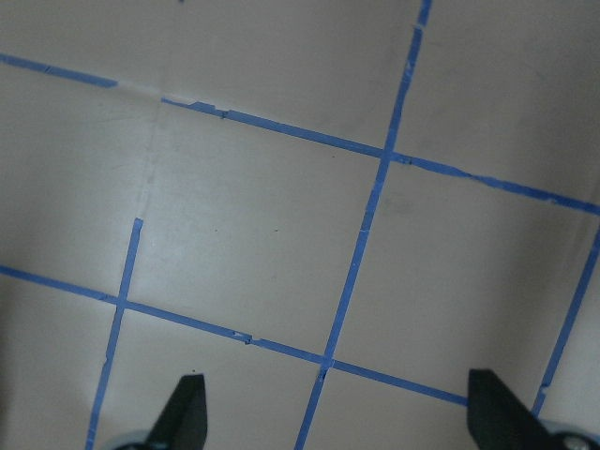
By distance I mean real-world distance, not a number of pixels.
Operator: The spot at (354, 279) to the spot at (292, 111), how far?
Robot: Around 0.196 m.
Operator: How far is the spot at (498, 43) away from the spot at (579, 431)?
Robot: Around 0.433 m.
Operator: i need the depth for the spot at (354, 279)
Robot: Around 0.483 m.
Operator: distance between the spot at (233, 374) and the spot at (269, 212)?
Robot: Around 0.195 m.
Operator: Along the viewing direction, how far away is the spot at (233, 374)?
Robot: Around 0.507 m.
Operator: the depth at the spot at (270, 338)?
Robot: Around 0.498 m.
